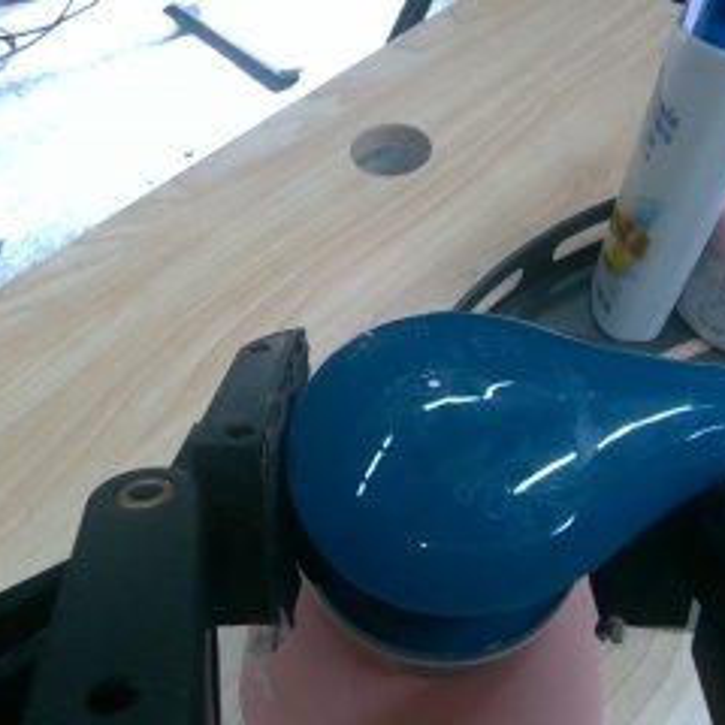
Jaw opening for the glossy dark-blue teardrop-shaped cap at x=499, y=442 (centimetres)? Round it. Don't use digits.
five centimetres

